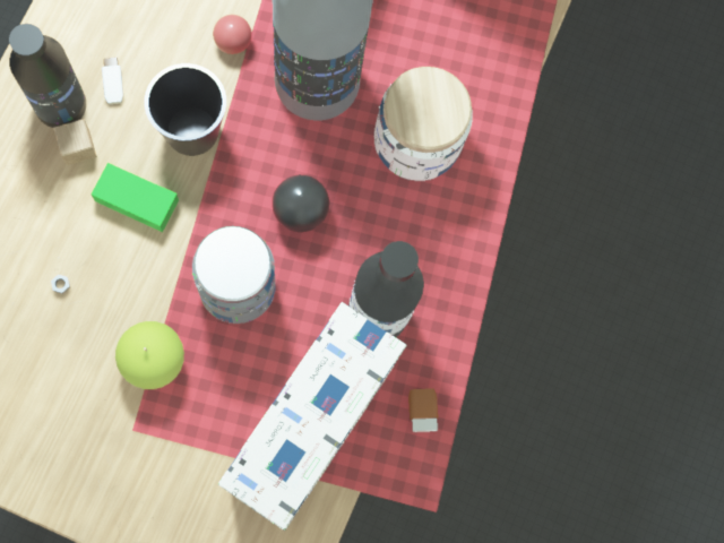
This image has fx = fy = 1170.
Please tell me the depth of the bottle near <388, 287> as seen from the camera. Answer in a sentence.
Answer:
By my estimate, the bottle near <388, 287> is 96.3 centimeters from the camera.
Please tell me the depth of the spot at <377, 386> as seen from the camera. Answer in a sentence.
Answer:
By my estimate, the spot at <377, 386> is 92.1 centimeters from the camera.
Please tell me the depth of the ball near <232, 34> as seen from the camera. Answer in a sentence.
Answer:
By my estimate, the ball near <232, 34> is 116.6 centimeters from the camera.
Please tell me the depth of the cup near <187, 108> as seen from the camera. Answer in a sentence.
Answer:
By my estimate, the cup near <187, 108> is 118.2 centimeters from the camera.
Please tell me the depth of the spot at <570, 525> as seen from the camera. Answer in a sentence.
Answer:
By my estimate, the spot at <570, 525> is 188.8 centimeters from the camera.
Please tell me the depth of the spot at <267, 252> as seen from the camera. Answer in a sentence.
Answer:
By my estimate, the spot at <267, 252> is 105.0 centimeters from the camera.
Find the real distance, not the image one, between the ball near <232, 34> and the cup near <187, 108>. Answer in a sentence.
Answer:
The actual distance between the ball near <232, 34> and the cup near <187, 108> is close to 8.7 centimeters.
